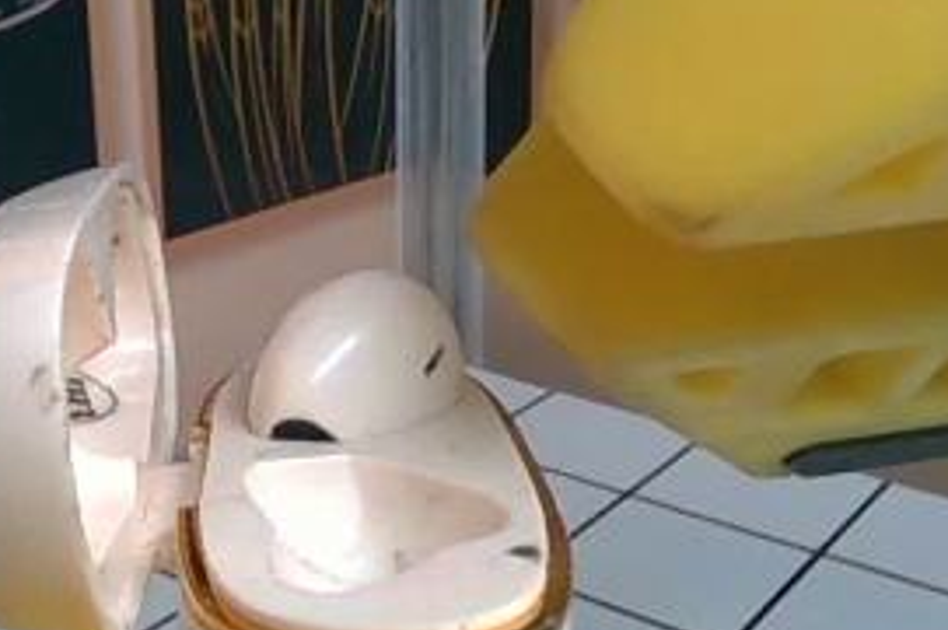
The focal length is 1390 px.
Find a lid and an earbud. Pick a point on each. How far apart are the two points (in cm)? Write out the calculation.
Lid: pixel (19, 393), depth ≈ 7.3 cm
Earbud: pixel (362, 362), depth ≈ 9.0 cm
Difference across the image ≈ 1.8 cm
Depth difference = 9.0 - 7.3 = 1.7 cm
Straight-line distance = √(difference across the image² + depth difference²) = √(1.8² + 1.7²) = 2.5 cm
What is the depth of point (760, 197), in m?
0.078
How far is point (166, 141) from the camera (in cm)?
75.2
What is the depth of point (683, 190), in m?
0.079
